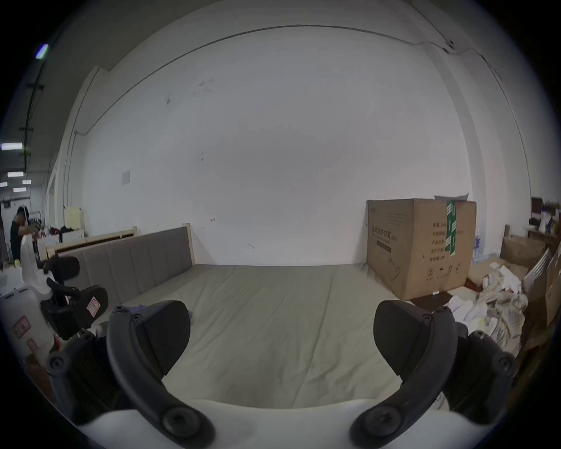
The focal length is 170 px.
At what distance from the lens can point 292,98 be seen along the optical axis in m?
1.131

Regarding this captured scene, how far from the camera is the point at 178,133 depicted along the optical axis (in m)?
1.300

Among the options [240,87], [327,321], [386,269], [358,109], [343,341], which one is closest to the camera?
[343,341]

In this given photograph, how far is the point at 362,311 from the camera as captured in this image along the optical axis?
60.7cm

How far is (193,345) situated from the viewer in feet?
1.427

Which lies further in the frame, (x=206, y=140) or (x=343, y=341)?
(x=206, y=140)

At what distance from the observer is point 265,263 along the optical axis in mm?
1308

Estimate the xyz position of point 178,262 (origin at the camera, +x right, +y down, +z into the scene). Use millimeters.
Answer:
(-818, 306, 1157)

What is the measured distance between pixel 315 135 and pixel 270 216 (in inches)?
28.32

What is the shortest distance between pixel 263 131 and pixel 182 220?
106.5 centimetres

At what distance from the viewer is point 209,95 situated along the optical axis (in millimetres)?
1217

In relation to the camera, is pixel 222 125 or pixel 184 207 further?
pixel 184 207

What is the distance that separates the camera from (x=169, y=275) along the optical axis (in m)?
1.027

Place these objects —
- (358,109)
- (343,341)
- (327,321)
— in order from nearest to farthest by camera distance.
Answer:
(343,341), (327,321), (358,109)

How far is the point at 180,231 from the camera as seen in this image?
122.6 cm

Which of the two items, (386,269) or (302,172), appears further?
(302,172)

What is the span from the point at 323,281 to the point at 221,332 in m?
0.647

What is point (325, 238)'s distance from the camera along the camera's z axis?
1229mm

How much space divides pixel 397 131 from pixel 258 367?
1740 mm

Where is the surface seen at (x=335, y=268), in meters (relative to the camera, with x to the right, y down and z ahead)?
(0.401, 0.320, 1.136)

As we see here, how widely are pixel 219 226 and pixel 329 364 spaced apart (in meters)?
1.234

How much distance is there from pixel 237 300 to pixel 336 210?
0.913 metres

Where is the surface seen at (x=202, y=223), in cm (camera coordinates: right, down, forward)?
(-68.2, -0.8, 134.9)
